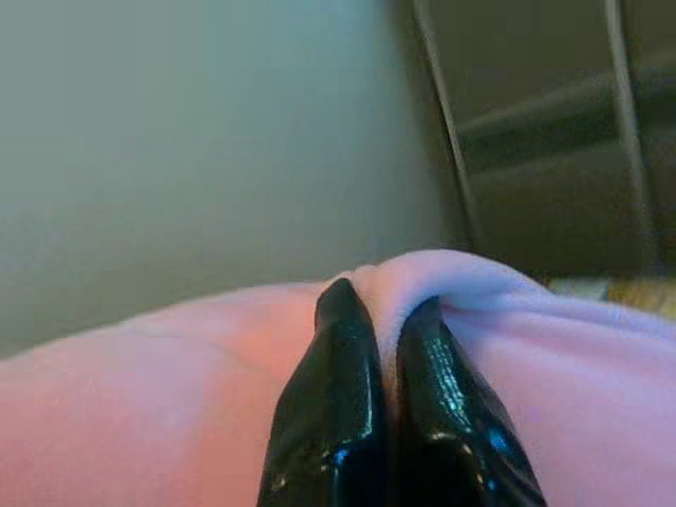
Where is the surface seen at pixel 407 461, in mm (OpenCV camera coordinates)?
(9, 30, 63)

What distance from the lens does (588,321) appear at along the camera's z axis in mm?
102

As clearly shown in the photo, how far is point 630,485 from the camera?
74 mm

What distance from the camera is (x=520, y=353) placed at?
10.0 centimetres

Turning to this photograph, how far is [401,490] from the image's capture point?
0.06m

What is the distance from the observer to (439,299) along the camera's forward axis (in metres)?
0.10

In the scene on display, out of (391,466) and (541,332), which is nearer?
(391,466)

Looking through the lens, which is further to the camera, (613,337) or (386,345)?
(613,337)

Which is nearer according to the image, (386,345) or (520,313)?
(386,345)

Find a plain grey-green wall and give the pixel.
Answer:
(191, 138)

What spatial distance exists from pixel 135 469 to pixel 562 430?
8.1cm

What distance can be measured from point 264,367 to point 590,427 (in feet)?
0.22

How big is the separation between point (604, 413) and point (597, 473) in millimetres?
15

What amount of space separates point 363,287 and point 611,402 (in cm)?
5.6

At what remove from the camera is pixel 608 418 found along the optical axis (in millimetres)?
86

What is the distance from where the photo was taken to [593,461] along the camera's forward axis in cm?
7.9

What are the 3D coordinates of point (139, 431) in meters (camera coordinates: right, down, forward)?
(-0.041, 0.035, 0.087)

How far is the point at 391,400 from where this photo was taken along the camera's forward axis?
0.07 metres
